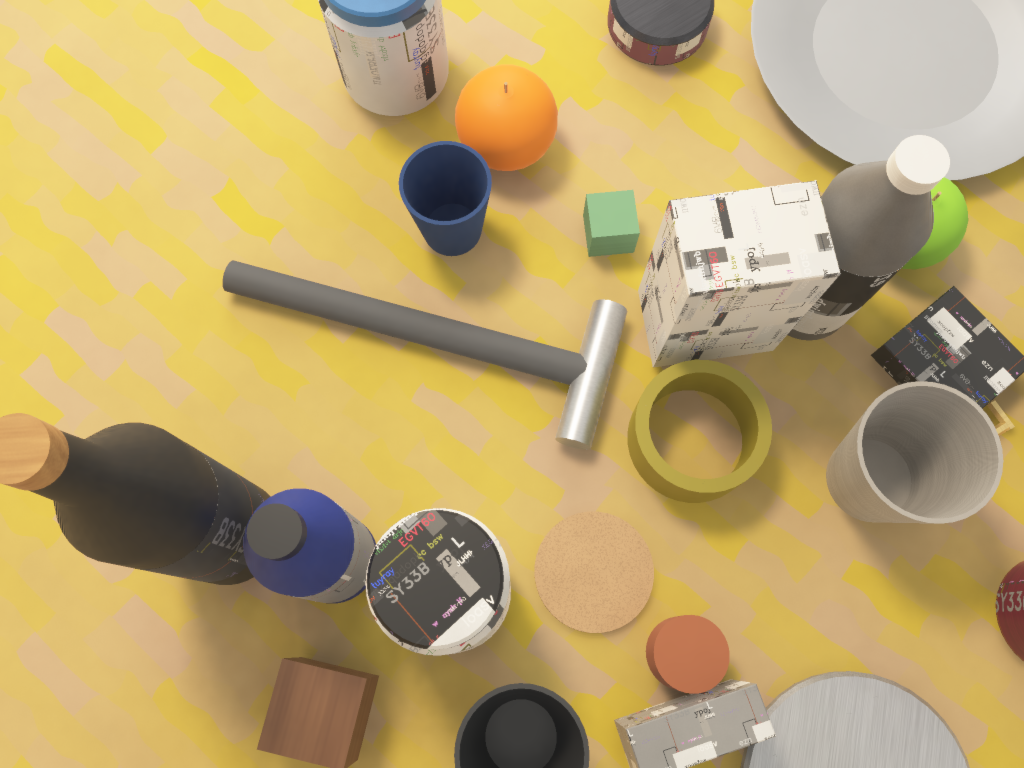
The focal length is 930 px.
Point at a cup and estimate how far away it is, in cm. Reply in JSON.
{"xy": [447, 195], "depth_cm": 72.8}
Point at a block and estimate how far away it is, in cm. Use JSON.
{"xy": [611, 223], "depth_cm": 69.8}
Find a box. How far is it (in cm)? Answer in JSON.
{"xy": [953, 350], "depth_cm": 68.0}
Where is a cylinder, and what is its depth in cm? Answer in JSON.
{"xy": [688, 653], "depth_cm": 61.2}
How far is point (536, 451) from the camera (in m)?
0.689
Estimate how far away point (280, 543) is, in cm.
50.1
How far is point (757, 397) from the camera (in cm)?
64.9
